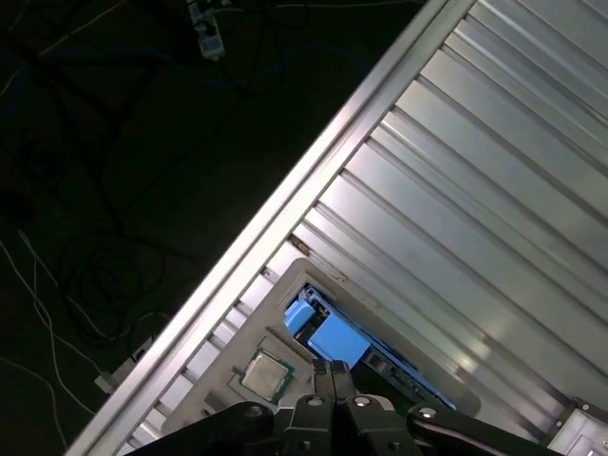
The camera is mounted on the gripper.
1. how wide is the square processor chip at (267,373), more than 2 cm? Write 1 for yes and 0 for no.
1
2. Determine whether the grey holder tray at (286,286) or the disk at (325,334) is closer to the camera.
the disk
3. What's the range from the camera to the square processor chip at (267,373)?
32.8 cm
